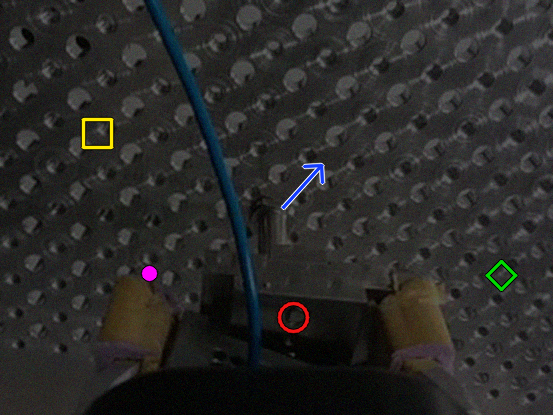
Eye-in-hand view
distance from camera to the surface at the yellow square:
24cm
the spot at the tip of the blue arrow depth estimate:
25cm
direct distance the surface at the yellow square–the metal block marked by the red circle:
14cm
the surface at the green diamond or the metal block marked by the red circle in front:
The metal block marked by the red circle
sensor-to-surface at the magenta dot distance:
28cm
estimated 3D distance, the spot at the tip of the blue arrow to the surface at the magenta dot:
9cm
